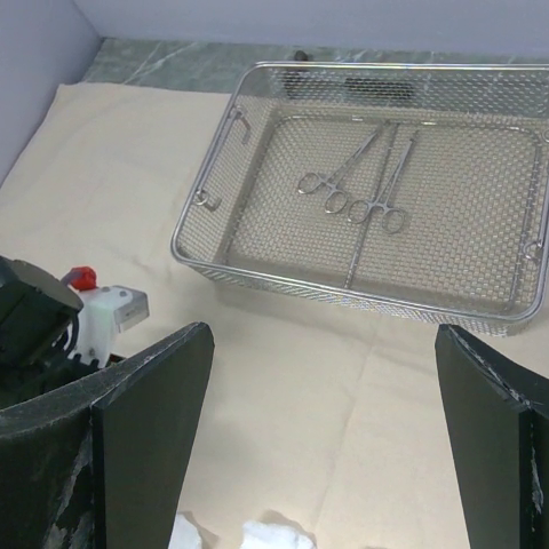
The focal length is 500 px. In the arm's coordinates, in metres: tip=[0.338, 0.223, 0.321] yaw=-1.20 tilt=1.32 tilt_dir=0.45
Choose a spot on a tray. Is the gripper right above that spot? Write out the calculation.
Tray: at (453, 271)
Spot straight below the gripper: (447, 442)
Error right in the image: about 0.019 m
Error up in the image: about 0.153 m
Image right, in the arm's axes = (cos(yaw), sin(yaw)) = (cos(-1.20), sin(-1.20)) = (0.362, -0.932)
Image up, in the arm's axes = (-sin(yaw), cos(yaw)) = (0.932, 0.362)
Move = error right * image right + error up * image up = 0.019 * (0.362, -0.932) + 0.153 * (0.932, 0.362) = (0.149, 0.038) m
New position = tip + move = (0.338, 0.223) + (0.149, 0.038) = (0.487, 0.261) m
Distance to move = sqrt(0.149^2 + 0.038^2) = 0.154 m
Lined up (within 0.02 m)? 0.154 >= 0.02, so no
